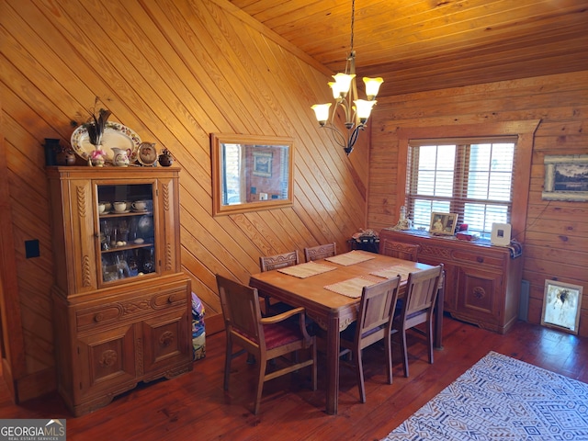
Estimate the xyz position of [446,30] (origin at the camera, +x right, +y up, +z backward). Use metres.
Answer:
(1.27, 1.58, -3.22)

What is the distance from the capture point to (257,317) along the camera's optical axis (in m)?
2.47

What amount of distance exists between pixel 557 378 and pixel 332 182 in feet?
9.74

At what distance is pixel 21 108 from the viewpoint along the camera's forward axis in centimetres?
256

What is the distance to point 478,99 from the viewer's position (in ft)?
13.8

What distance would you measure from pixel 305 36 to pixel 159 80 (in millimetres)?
1561

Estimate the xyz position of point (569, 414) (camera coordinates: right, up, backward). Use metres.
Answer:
(1.86, -1.31, -2.62)

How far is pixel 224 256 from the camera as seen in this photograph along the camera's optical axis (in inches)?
151

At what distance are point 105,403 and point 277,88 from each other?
3222mm

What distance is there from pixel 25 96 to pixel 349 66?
224cm

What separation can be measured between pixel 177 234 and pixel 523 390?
2.85 m

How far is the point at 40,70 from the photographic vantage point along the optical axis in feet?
8.57

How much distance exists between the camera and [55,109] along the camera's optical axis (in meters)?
2.70

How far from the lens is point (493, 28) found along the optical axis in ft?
10.1

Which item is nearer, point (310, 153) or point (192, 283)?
point (192, 283)

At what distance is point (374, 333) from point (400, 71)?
9.36ft

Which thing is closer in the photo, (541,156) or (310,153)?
(541,156)

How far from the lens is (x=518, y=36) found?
3.12 metres

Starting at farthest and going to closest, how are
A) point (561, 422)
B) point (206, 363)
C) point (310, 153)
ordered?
point (310, 153) > point (206, 363) > point (561, 422)

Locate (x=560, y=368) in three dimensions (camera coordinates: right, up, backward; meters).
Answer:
(2.20, -1.22, -3.20)

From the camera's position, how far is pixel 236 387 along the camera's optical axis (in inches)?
114

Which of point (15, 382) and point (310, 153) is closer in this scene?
point (15, 382)

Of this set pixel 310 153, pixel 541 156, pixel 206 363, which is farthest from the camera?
pixel 310 153
